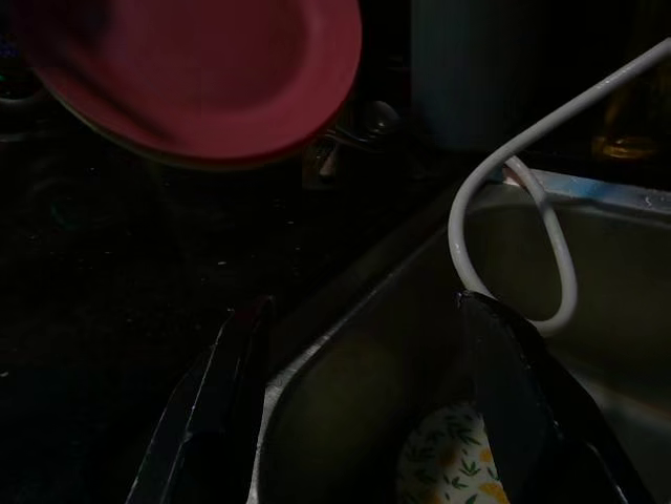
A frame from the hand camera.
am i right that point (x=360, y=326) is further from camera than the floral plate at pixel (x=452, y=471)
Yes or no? no
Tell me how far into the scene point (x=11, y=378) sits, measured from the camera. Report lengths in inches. 7 in or so.
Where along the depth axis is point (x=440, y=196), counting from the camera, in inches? The camera is 13 in from point (x=440, y=196).
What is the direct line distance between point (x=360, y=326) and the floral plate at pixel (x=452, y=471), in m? It's about 0.17 m.
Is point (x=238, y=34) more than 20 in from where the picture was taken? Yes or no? no
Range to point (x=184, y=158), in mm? That's 252 mm.
